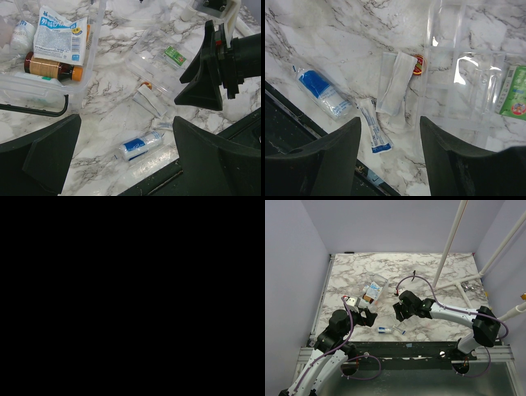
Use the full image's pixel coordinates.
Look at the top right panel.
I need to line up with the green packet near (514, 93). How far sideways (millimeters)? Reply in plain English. The off-center distance of the green packet near (514, 93) from the gripper centerline is 138 mm right.
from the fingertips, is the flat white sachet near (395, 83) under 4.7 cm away nope
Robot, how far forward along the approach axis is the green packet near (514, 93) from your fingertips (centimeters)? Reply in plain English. The approach-axis offset between the TCP and the green packet near (514, 93) is 3.5 cm.
